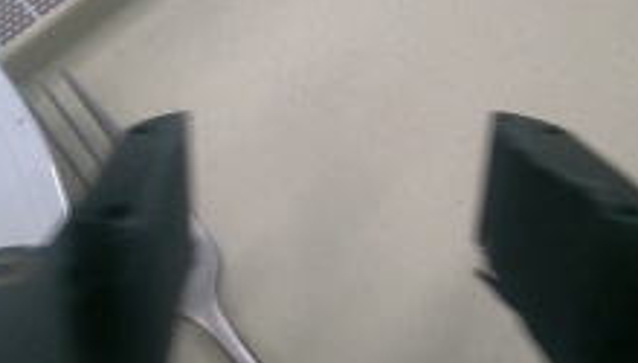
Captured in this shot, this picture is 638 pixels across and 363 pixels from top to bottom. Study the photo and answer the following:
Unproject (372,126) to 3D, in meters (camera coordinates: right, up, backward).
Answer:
(0.014, 0.014, -0.164)

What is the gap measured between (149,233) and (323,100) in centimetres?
8.9

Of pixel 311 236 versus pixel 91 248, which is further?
pixel 311 236

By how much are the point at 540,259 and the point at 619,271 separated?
0.01m

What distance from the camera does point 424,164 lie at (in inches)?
6.40

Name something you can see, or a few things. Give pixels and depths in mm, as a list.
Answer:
- beige tray (555, 21): 180 mm

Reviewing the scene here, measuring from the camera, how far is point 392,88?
0.17 metres

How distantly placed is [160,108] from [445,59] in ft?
0.25

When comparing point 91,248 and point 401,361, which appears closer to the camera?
point 91,248

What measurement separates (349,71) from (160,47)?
0.162ft

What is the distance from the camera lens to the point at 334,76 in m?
0.17

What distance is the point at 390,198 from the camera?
15.9 centimetres

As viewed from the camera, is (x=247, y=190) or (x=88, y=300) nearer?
(x=88, y=300)

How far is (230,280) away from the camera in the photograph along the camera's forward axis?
0.15m

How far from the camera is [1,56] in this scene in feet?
0.50

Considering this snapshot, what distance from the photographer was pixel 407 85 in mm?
168

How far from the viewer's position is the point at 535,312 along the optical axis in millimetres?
97

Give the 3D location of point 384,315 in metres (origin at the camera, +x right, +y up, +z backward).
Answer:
(0.016, -0.032, -0.150)
